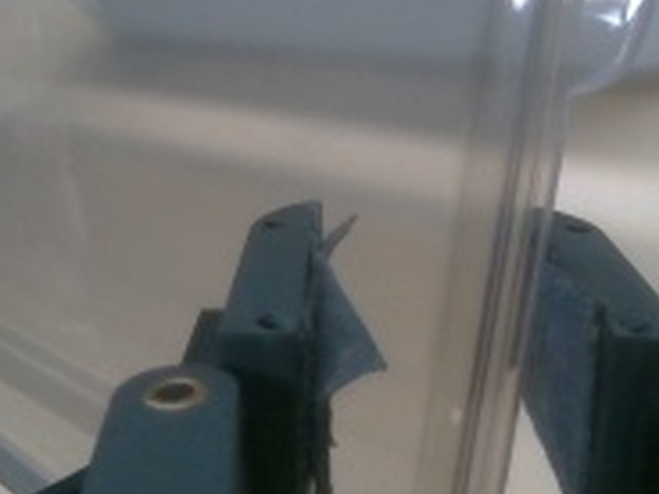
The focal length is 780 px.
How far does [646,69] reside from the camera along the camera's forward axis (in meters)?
0.219

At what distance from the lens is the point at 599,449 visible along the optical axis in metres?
0.077

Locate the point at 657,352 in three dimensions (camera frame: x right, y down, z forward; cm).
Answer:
(3.1, 1.0, 7.4)

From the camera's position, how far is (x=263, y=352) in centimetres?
7.6

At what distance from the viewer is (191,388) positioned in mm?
74

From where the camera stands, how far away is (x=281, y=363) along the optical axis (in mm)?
76

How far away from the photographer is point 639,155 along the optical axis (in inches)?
8.48

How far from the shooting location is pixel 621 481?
7.8cm

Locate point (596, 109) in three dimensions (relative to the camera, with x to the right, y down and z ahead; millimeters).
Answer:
(81, -42, 231)

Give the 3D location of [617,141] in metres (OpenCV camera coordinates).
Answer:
(0.083, -0.030, 0.221)

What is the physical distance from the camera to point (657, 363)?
7.4 centimetres

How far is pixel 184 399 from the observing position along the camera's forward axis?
0.242 ft
